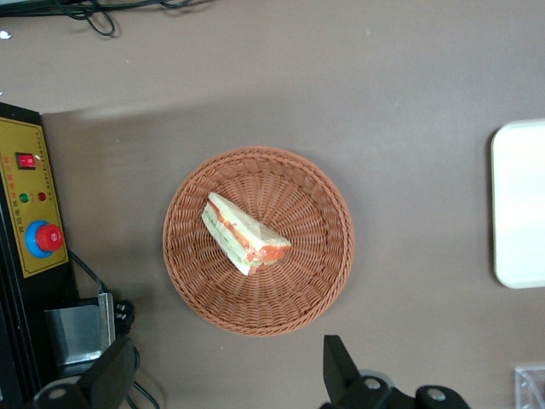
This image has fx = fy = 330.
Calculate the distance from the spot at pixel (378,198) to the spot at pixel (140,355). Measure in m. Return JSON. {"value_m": 0.496}
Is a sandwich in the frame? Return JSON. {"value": true}
